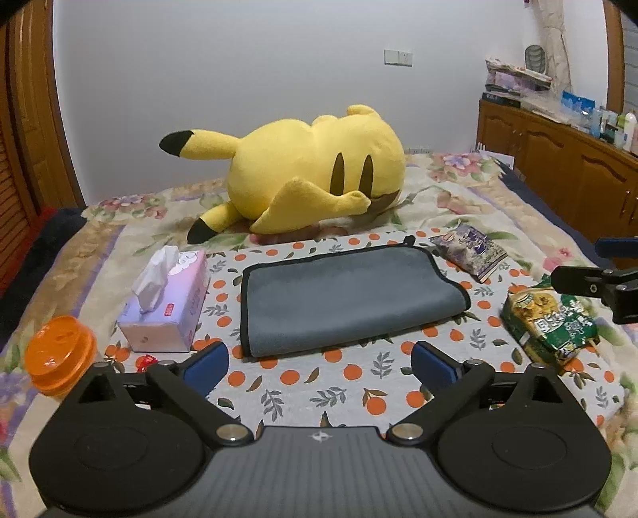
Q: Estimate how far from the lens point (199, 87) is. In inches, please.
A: 48.5
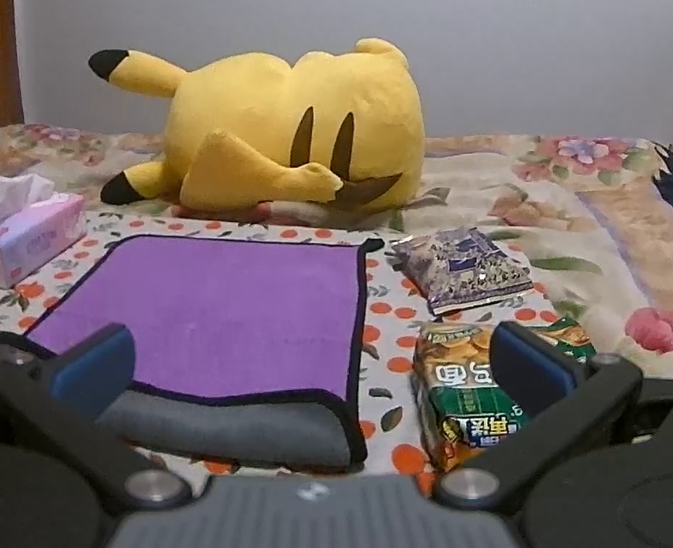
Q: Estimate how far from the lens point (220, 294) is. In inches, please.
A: 20.6
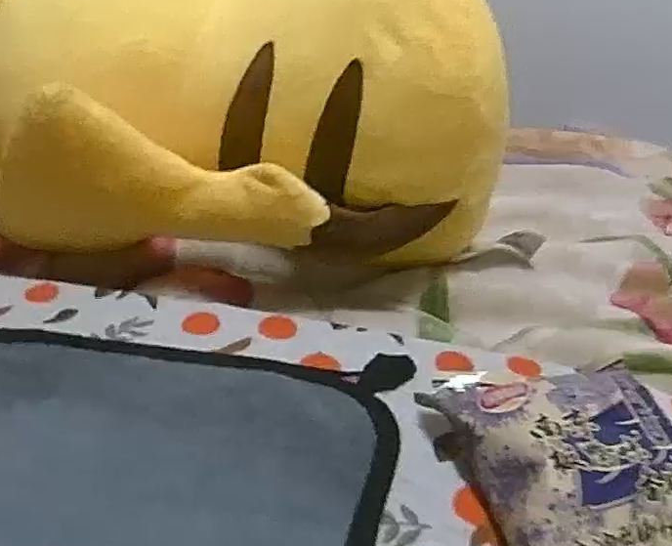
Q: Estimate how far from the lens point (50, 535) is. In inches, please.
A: 8.9
